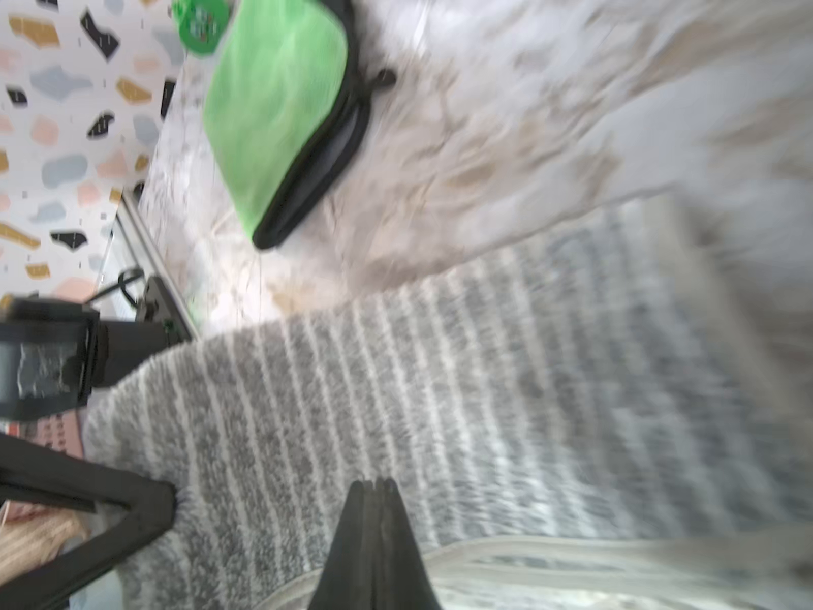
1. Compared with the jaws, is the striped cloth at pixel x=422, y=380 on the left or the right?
right
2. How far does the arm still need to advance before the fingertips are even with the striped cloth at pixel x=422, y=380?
64 mm
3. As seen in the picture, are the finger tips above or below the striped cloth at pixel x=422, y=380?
below
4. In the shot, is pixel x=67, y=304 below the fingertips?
no
